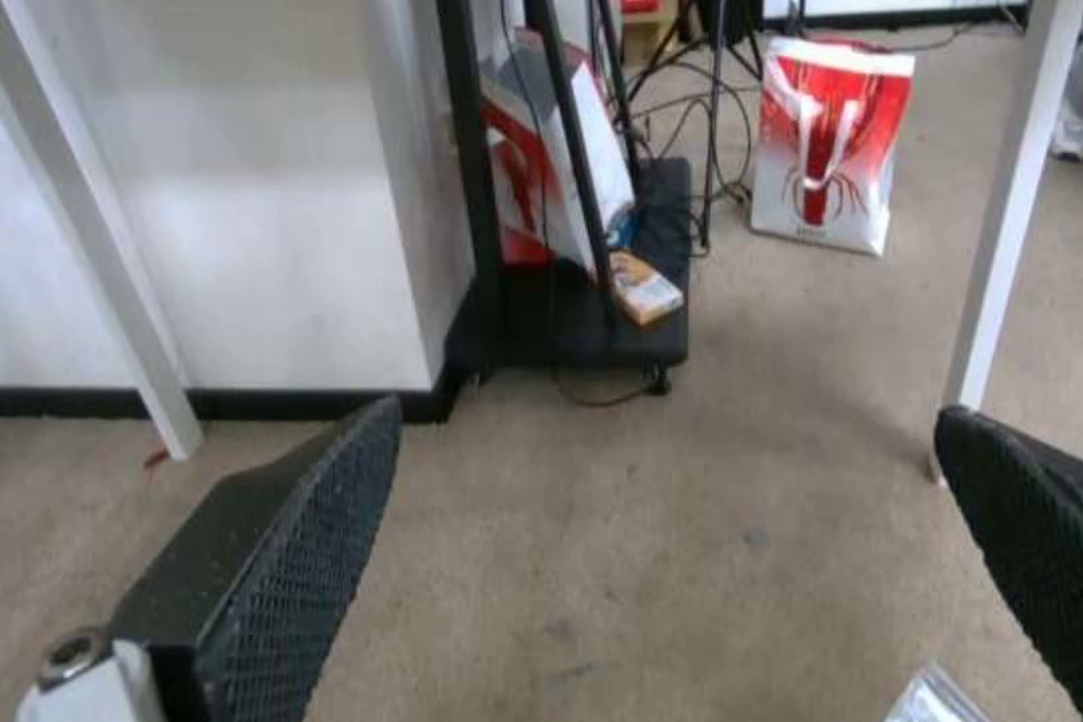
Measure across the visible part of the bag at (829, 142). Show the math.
True size ≈ 26.9 cm
Edge pixels: (760, 132), (894, 153)
Size in pixels = √((894 - 760)² + (153 - 132)²) = 136 px
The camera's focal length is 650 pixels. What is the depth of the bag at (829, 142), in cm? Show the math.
Distance from the camera = focal length · true size / size in pixels = 650 · 26.9 / 136 = 128.6 cm
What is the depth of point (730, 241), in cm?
148.4
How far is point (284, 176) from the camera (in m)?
0.936
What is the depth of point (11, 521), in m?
1.016
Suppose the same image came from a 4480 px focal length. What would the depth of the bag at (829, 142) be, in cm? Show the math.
Distance from the camera = focal length · true size / size in pixels = 4480 · 26.9 / 136 = 886.1 cm
